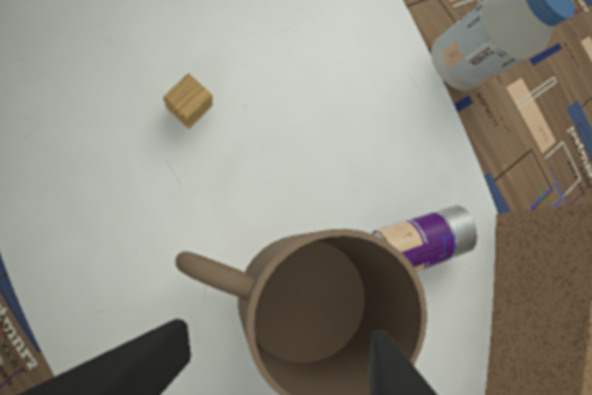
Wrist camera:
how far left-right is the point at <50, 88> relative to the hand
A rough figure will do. Looks like 17 centimeters to the left.
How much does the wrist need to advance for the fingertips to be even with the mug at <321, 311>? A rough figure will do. Approximately 11 centimeters.
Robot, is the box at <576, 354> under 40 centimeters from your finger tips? Yes.
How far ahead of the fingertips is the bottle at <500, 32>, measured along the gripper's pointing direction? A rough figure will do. 11 centimeters in the pointing direction.
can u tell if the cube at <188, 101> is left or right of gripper Confirmed: left.
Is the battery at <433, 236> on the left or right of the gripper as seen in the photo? I'm going with right.
